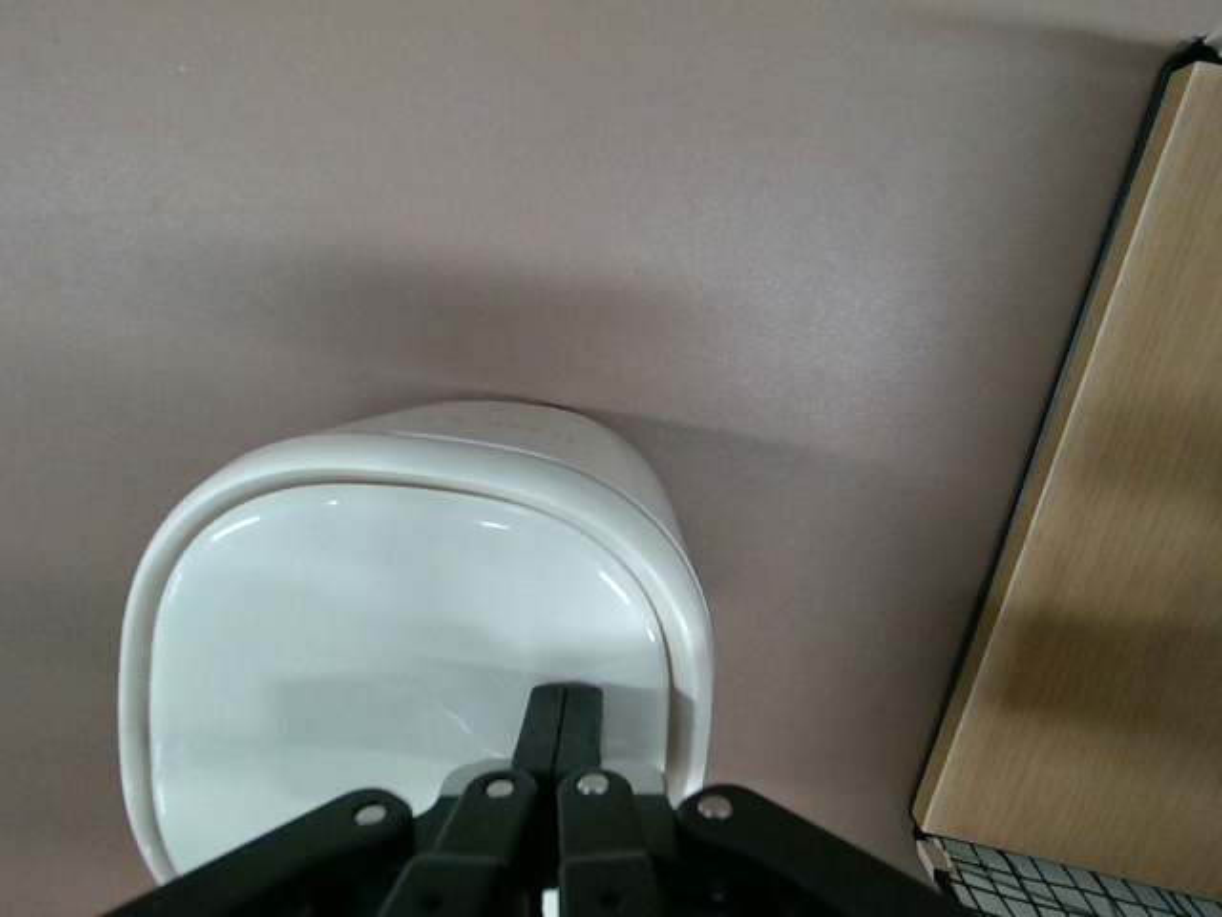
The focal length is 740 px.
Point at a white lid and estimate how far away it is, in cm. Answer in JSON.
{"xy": [354, 606], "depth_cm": 15.6}
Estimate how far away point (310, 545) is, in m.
0.155
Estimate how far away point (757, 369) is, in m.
0.279
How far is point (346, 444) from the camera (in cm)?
15.9
